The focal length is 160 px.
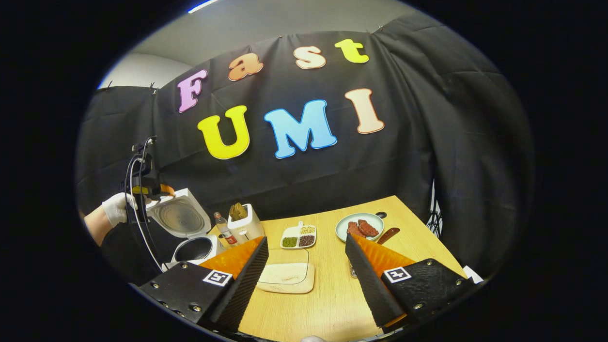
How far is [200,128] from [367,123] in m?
1.00

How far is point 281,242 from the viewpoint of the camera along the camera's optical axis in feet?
1.97

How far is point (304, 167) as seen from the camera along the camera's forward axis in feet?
2.83

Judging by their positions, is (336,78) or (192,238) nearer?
(192,238)

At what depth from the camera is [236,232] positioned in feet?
1.80

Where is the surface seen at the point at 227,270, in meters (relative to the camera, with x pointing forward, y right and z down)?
(0.074, -0.050, 0.074)

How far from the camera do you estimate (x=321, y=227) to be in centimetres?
66.2

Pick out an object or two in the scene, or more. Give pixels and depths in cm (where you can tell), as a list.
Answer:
- white toaster (245, 225): 55.4 cm
- wooden table (328, 301)
- brown utensil (389, 234): 30.9 cm
- cooker (188, 238)
- small bottle (222, 229): 57.4 cm

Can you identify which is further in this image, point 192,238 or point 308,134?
point 308,134

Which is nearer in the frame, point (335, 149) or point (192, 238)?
point (192, 238)

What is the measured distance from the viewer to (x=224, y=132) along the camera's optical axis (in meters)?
0.81

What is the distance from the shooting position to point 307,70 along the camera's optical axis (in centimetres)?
74.9

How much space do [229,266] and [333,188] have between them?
830mm

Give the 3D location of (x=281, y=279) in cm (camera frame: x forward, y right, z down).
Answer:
(39.7, -7.5, 40.5)

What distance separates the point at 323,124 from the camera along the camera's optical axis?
0.82 m

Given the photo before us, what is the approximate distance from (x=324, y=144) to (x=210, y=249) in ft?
2.55

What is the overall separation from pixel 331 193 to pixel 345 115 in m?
0.51

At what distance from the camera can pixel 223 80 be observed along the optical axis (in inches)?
29.14
